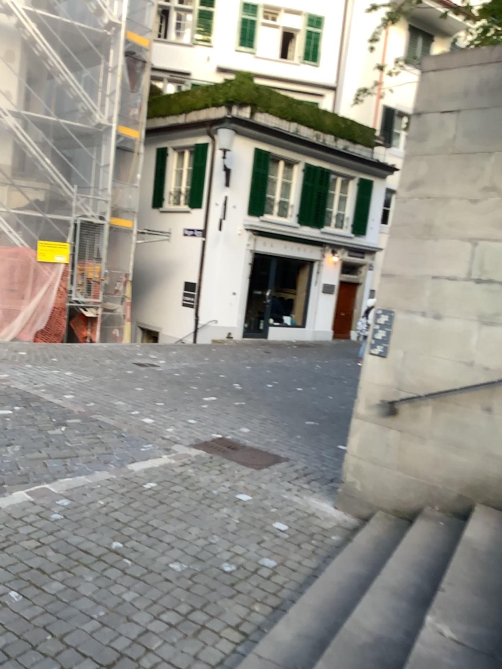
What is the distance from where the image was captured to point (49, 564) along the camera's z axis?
10.2 feet

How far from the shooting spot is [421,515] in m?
3.89

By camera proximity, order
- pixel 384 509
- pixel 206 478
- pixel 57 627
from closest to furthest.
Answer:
pixel 57 627 < pixel 384 509 < pixel 206 478

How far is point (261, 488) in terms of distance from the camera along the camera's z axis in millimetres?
4684

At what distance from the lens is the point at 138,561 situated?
3240 millimetres

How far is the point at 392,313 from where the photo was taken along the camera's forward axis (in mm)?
4160

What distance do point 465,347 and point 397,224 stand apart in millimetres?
1052

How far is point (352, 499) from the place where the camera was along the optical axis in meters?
4.29

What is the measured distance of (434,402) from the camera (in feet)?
12.9

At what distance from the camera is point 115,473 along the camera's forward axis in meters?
4.73

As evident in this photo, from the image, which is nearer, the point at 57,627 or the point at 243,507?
the point at 57,627

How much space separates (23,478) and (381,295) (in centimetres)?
318

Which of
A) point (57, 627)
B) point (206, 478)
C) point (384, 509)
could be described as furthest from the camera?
point (206, 478)

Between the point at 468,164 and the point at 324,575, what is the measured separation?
2.84 metres

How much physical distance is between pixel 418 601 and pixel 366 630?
13.9 inches

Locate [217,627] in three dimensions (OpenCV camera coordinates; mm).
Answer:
(-160, 1454, 2682)

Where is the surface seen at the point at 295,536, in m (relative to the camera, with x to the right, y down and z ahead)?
(0.31, 1.44, 3.82)

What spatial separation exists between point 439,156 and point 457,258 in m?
0.75

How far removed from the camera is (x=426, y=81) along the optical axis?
13.1ft

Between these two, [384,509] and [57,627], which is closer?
[57,627]

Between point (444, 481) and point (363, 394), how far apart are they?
837 millimetres

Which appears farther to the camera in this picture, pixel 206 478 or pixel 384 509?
pixel 206 478

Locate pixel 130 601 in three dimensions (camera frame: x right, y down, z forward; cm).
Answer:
(-61, 140, 283)
